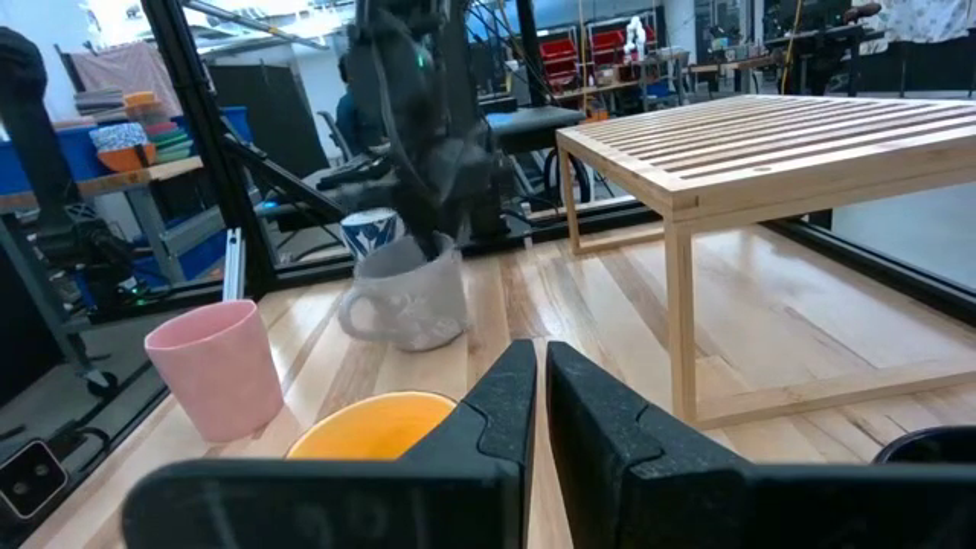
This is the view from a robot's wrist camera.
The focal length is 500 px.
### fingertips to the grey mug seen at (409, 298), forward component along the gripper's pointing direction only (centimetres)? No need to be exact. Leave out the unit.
34

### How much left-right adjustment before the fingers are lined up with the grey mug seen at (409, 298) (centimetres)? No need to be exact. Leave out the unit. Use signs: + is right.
-9

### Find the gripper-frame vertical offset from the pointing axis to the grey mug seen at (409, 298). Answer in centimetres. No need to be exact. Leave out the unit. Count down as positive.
13

